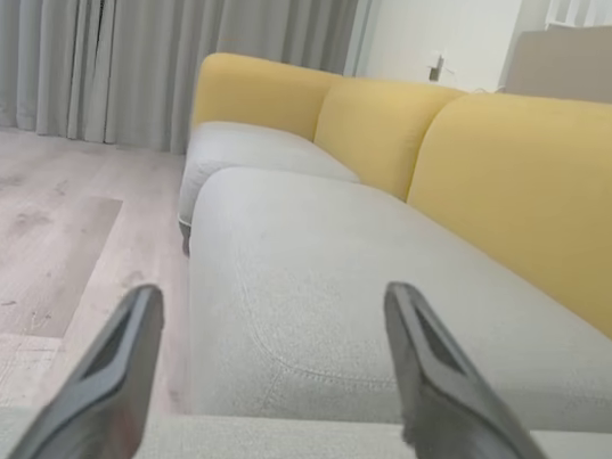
**Question:** Does point [178, 42] sit beyond the 6 feet mark from the camera?
**Answer:** Yes.

**Question:** What depth does the camera see point [238, 27] at (feet)?
**Answer:** Around 11.3 feet.

**Question:** Can you tell me which is farther away, point [9, 309] or point [228, 87]?
**Answer:** Point [228, 87].

**Question:** dist point [238, 27] to point [9, 309] (feet)?
**Answer:** Around 8.8 feet.

**Question:** Depth of point [187, 103] from the viewer (feet)?
**Answer:** Around 11.5 feet.

